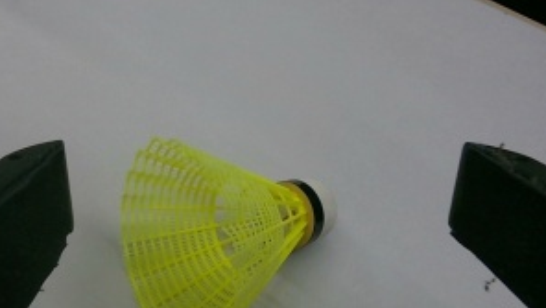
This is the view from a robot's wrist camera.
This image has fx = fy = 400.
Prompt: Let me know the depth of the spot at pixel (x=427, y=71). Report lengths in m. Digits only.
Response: 0.300

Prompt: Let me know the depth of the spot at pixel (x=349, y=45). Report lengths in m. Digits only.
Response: 0.293

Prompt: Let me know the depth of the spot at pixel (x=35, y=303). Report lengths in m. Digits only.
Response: 0.128

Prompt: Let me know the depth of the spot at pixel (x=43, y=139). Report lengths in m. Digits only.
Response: 0.167

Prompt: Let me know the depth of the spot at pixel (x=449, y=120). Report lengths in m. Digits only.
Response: 0.267

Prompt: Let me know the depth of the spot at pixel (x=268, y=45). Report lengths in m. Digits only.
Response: 0.264

